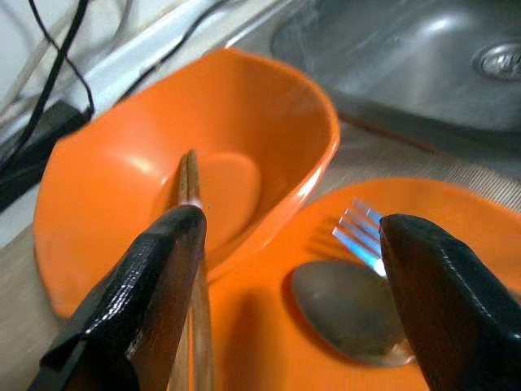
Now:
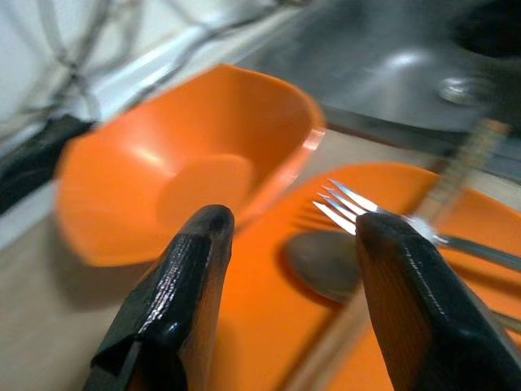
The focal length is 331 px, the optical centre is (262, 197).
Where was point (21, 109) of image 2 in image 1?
[12, 96]
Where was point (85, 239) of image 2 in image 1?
[56, 271]
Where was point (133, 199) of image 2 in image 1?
[124, 208]
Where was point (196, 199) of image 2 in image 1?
hidden
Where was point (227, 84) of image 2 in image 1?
[229, 70]
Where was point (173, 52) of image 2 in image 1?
[178, 25]
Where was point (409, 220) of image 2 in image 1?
hidden
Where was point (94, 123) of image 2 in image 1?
[92, 110]
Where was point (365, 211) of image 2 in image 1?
hidden
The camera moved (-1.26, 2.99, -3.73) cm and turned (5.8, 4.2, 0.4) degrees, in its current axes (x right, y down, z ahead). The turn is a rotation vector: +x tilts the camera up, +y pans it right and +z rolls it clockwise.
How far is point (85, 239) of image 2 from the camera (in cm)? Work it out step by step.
Same point in image 1: (56, 271)
Lens distortion: small
Without the rotation = (56, 271) rotated by (-5.8, -4.2, -0.4) degrees = (14, 314)
Parallax in y = 314 − 239 = 75 px
Pixels from centre = 314 − 197 = 117 px
Depth = (focal length × move down − pixels from centre × move ahead) / parallax = (331 × 2.99 − 117 × (-3.73)) / 75 = (989.69 − (-436.41)) / 75 = 1426.1 / 75 = 19.0 cm
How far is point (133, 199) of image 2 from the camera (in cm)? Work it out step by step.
Same point in image 1: (124, 208)
Lens distortion: small
Without the rotation = (124, 208) rotated by (-5.8, -4.2, -0.4) degrees = (93, 244)
Parallax in y = 244 − 199 = 45 px
Pixels from centre = 244 − 197 = 47 px
Depth = (focal length × move down − pixels from centre × move ahead) / parallax = (331 × 2.99 − 47 × (-3.73)) / 45 = (989.69 − (-175.31)) / 45 = 1165 / 45 = 25.9 cm
